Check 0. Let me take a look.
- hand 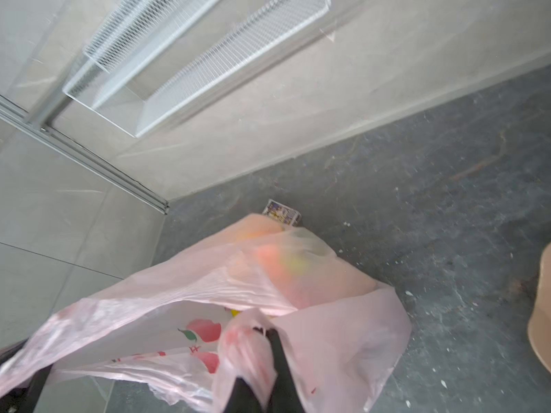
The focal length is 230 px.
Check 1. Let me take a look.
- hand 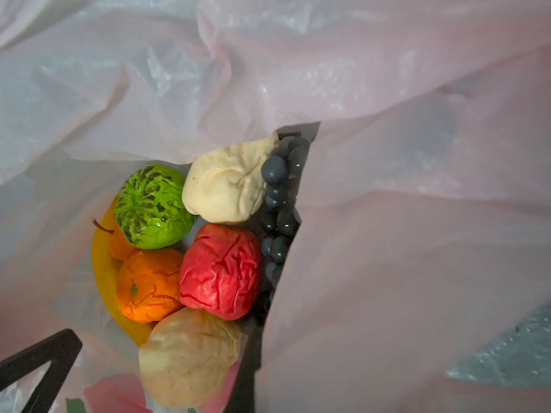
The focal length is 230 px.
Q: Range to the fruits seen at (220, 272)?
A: Roughly 6.2 inches
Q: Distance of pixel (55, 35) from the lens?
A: Roughly 3.0 inches
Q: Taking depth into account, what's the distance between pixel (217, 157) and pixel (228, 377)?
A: Roughly 6.5 inches
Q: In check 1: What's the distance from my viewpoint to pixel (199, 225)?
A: Roughly 9.1 inches
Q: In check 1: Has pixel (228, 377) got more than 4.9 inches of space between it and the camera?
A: Yes
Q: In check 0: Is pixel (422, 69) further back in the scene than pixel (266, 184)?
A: No
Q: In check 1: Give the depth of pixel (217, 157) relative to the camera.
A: Roughly 6.3 inches
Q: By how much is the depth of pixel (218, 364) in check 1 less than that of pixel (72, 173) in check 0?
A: 19.1 inches
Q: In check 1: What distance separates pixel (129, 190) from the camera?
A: Roughly 7.9 inches
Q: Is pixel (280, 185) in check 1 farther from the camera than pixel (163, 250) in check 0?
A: No
